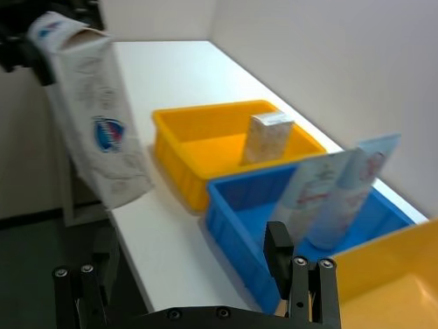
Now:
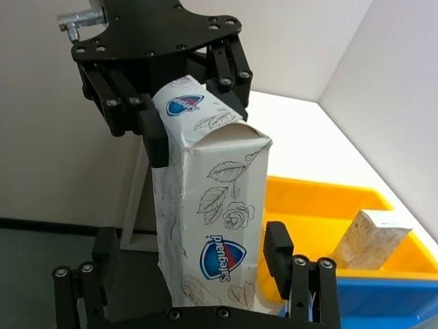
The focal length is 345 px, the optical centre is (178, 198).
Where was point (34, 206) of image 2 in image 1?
out of view
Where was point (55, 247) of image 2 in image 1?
[1, 243]
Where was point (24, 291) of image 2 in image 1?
out of view
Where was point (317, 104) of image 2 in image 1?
[208, 41]
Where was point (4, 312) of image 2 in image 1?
out of view
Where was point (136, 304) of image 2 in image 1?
hidden
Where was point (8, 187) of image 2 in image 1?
out of view
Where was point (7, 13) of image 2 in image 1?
out of view
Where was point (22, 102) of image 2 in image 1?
out of view
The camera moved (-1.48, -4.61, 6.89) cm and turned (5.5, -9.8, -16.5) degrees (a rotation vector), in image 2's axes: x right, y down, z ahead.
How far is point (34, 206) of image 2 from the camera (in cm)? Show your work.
In image 1: out of view, so can't triangulate
Estimated depth ≈ 113.1 cm
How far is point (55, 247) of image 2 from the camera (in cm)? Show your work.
In image 1: (1, 243)
Lens distortion: small
With the camera's turn undone = (1, 243) rotated by (-5.5, 9.8, 16.5) degrees = (59, 231)
Shift in y = 231 − 247 = -16 px
Pixels from centre = 231 − 198 = 33 px
Depth = (focal length × move down − pixels from centre × move ahead) ÷ shift = (345 × (-4.61) − 33 × 6.89) ÷ (-16) = (-1590.45 − 227.37) ÷ (-16) = -1817.82 ÷ (-16) = 113.6 cm
